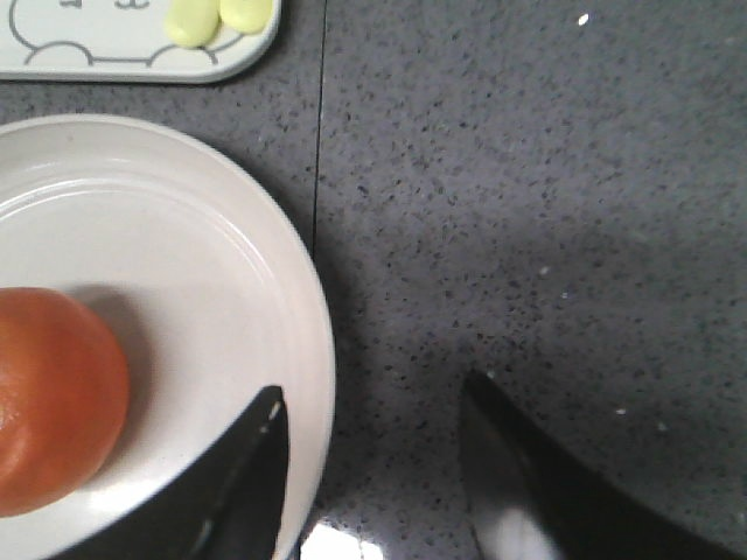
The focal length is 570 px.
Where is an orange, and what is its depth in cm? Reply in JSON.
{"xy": [63, 366], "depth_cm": 17.4}
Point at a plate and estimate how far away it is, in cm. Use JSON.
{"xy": [125, 216], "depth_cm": 23.4}
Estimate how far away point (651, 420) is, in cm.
20.4
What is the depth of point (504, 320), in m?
0.22
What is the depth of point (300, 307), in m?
0.20
